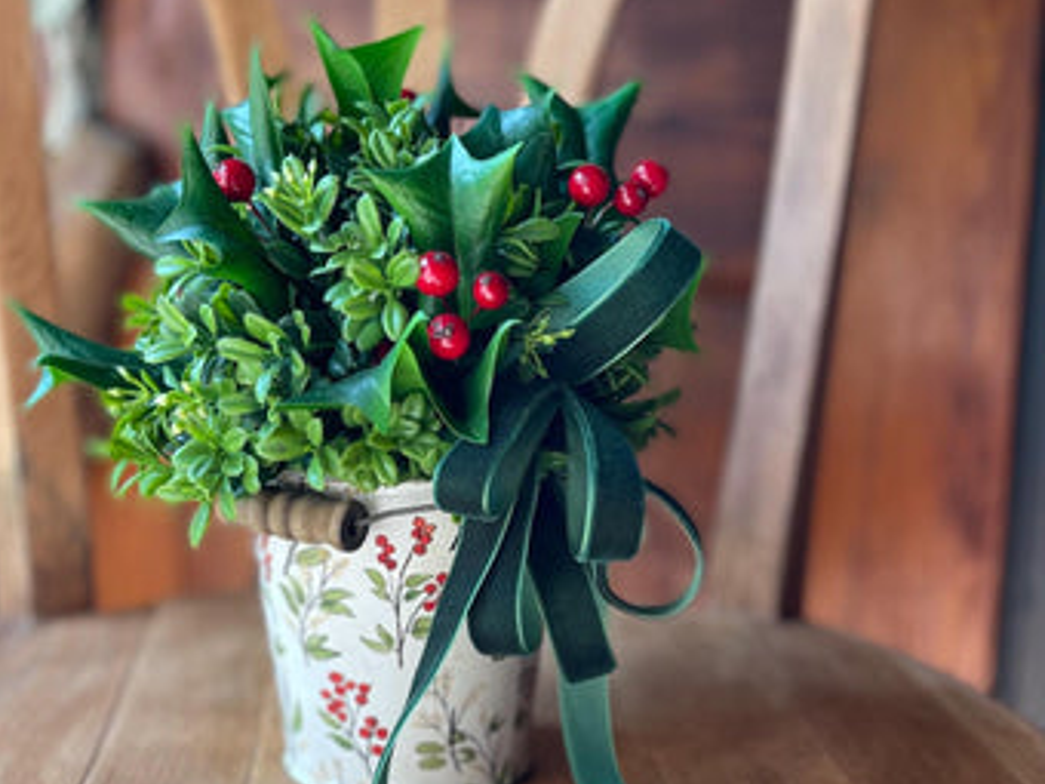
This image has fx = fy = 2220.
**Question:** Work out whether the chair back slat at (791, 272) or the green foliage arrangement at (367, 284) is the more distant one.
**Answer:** the chair back slat

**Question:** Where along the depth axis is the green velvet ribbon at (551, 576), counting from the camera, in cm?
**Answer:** 70.0 cm

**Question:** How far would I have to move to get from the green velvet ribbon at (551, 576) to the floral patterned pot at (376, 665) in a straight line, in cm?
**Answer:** 7.2 cm

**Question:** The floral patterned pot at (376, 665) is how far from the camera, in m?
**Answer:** 0.732 m

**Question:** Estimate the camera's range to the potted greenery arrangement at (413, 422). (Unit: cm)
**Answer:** 67.7 cm

